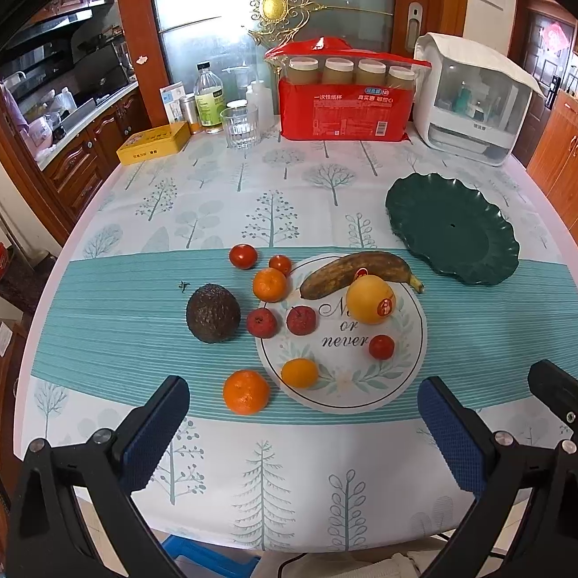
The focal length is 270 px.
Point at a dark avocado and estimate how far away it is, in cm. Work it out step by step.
Position in the image: (212, 313)
Edge pixels: (202, 341), (224, 287)
Apparent size = sqrt((224 - 202)^2 + (341 - 287)^2) = 58 px
Real size: about 6.1 cm
Depth = focal length * real size / apparent size = 270 * 6.1 / 58 = 28.4 cm
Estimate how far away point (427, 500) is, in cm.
20.8
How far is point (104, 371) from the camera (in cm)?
28.5
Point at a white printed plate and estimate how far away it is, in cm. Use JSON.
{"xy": [394, 381], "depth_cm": 27.9}
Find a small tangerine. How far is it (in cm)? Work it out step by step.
Position in the image: (299, 372)
Edge pixels: (280, 373), (319, 373)
Apparent size = 319 - 280 = 39 px
Real size: about 3.9 cm
Depth = focal length * real size / apparent size = 270 * 3.9 / 39 = 27.0 cm
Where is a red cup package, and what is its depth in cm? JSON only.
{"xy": [344, 104], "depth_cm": 44.2}
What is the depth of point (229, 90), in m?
0.525
